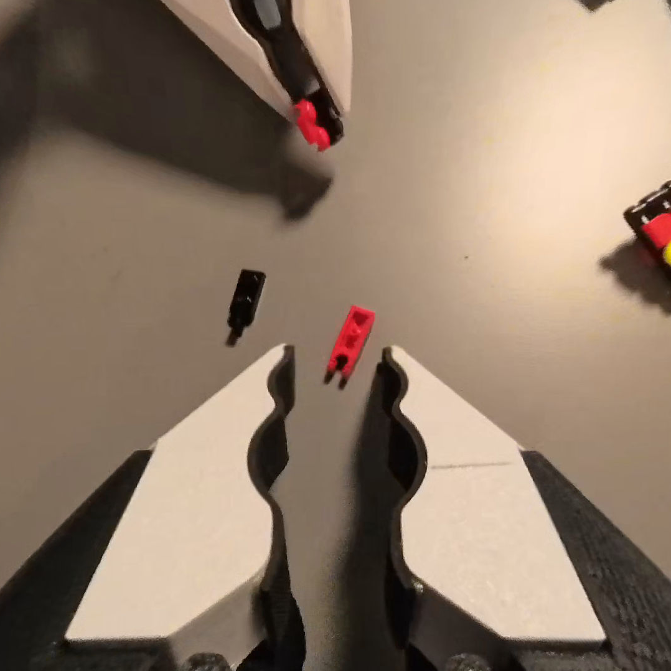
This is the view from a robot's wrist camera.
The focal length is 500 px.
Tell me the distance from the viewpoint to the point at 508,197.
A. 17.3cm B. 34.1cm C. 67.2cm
A.

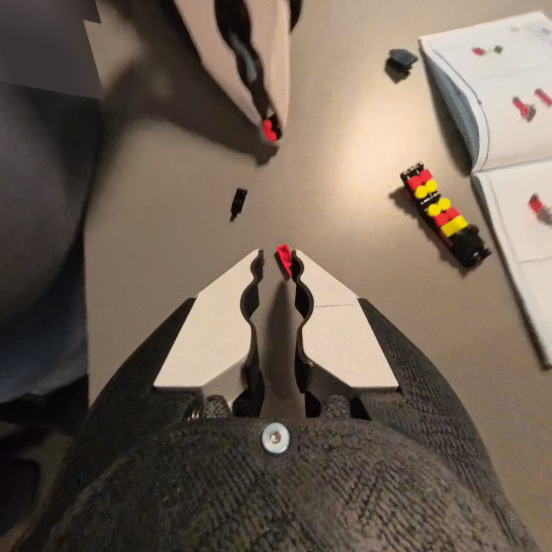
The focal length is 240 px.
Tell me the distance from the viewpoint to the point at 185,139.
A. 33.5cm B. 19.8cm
B.

